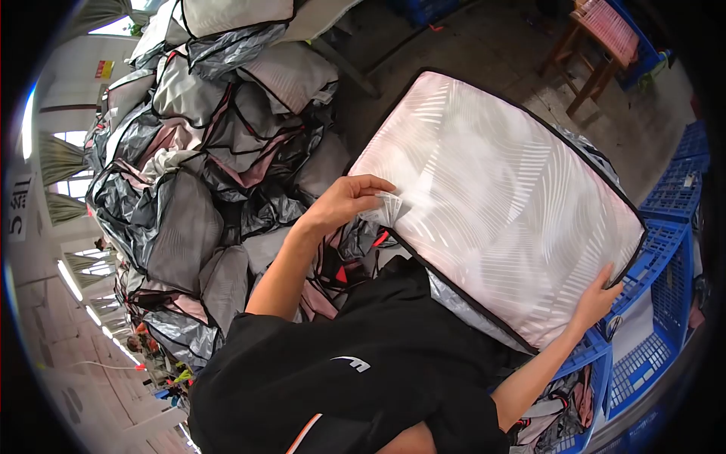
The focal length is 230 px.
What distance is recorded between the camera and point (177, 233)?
52.5 centimetres

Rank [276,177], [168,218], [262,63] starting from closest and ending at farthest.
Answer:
[168,218] → [262,63] → [276,177]

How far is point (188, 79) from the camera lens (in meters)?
0.470

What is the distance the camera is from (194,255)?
0.634 metres

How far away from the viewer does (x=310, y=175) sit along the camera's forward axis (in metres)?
0.914

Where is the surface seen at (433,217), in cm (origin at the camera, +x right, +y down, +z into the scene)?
(11.5, -1.2, 36.7)

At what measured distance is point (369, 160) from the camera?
0.438 meters

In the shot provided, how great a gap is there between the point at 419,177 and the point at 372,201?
92 millimetres

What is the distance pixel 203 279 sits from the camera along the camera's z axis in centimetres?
64.5

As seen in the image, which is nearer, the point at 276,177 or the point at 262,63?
the point at 262,63

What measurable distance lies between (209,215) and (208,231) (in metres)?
0.060

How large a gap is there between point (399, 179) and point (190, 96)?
2.224 feet

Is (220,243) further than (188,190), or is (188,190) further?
(220,243)

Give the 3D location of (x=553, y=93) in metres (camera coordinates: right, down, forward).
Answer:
(0.921, -0.634, 0.693)

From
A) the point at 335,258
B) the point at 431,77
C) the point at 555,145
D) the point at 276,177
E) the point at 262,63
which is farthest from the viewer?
the point at 335,258

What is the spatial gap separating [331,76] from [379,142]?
19.11 inches

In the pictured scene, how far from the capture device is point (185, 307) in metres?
0.618

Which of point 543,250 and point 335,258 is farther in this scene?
point 335,258

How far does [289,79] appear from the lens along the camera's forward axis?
1.947ft

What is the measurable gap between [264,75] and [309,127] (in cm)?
34.5

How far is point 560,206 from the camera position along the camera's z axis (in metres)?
0.291

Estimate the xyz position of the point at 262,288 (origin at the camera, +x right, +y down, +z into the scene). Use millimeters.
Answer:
(-169, 108, 353)

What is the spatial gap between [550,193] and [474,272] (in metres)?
0.197
